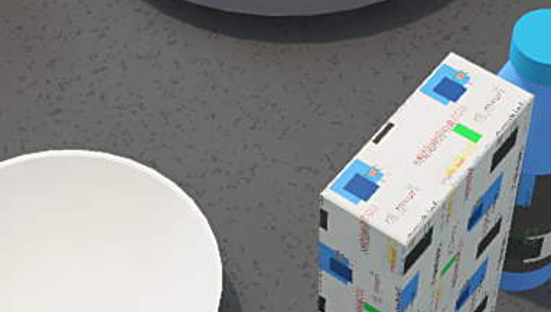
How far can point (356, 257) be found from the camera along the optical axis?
1.754ft

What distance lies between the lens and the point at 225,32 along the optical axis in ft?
2.653

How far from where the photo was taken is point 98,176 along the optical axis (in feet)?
2.340

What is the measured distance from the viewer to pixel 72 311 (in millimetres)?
695

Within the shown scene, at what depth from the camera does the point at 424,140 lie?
0.535 meters

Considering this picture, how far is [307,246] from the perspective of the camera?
721 millimetres

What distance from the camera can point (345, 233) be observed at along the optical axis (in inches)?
20.81

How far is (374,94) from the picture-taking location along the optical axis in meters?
0.780
